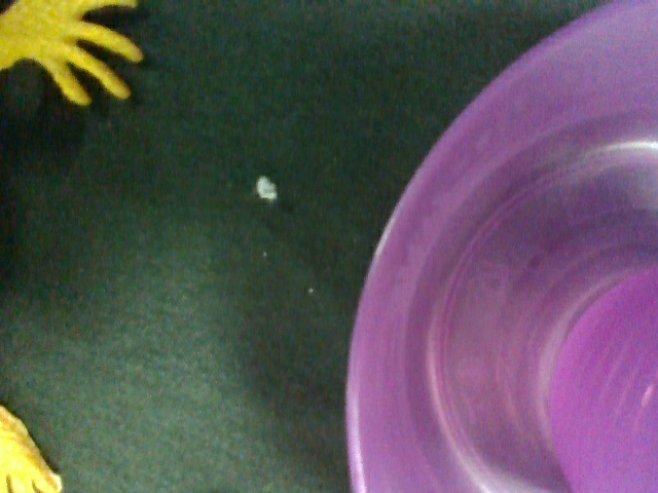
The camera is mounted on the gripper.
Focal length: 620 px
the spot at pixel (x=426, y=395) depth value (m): 0.127
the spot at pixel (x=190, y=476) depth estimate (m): 0.132
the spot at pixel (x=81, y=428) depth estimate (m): 0.132
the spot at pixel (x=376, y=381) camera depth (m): 0.099
